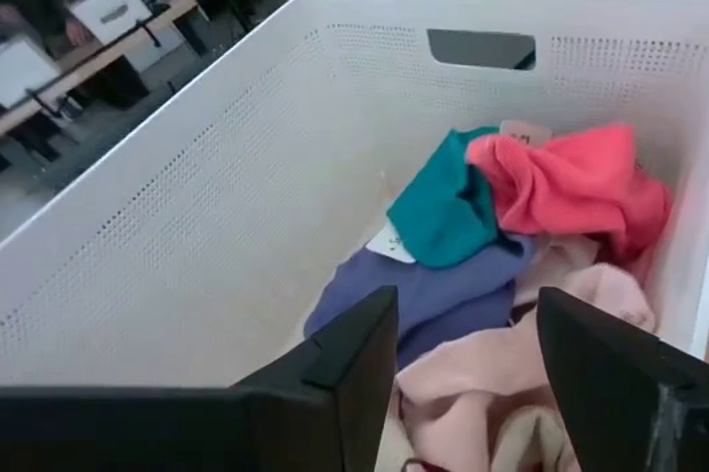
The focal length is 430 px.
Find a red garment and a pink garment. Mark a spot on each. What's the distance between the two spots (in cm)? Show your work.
Red garment: pixel (571, 186), depth ~ 22.1 cm
Pink garment: pixel (476, 379), depth ~ 20.5 cm
Gap in the image plane ~ 10.6 cm
Depth gap = 22.1 - 20.5 = 1.6 cm
Distance = sqrt(gap in the image plane**2 + depth gap**2) = sqrt(10.6**2 + 1.6**2) = 10.7 cm
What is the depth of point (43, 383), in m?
0.233
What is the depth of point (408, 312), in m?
0.239
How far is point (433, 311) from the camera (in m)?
0.231
